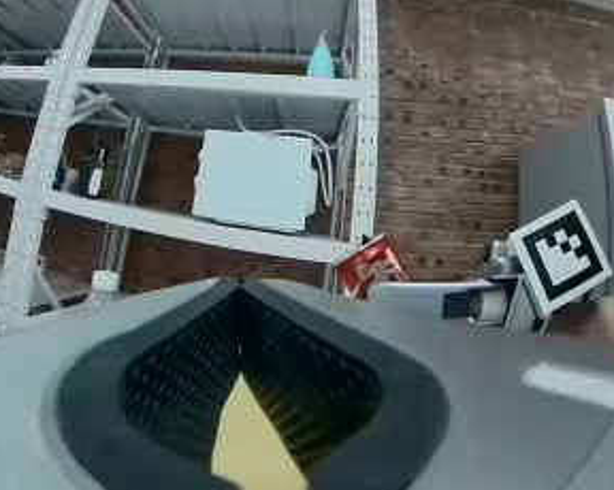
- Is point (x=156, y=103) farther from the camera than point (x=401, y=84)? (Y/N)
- N
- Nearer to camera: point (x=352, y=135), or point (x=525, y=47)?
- Point (x=352, y=135)
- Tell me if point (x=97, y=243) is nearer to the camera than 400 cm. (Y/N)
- Y
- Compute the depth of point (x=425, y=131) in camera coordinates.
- Approx. 149 cm
